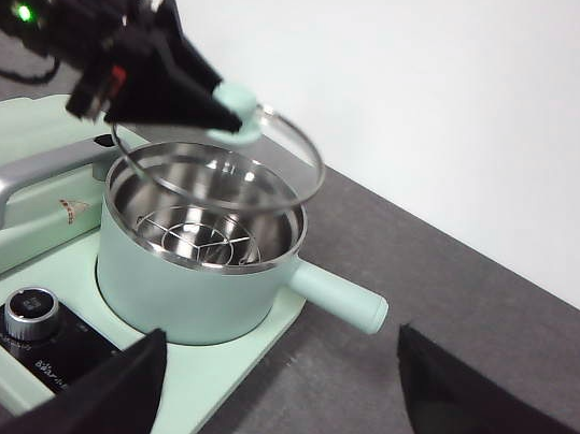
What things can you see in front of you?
Pot, wire rack, lid, cooking appliance, robot gripper, grey tabletop
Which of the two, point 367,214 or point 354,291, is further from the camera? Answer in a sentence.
That's point 367,214.
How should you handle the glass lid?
Hold it firmly by its knob and lower it gently so the glass doesn't knock against anything.
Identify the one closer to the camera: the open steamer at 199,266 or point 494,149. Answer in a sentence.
The open steamer at 199,266 is closer to the camera.
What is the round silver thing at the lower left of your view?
It is a control knob on the front panel of the cooking appliance.
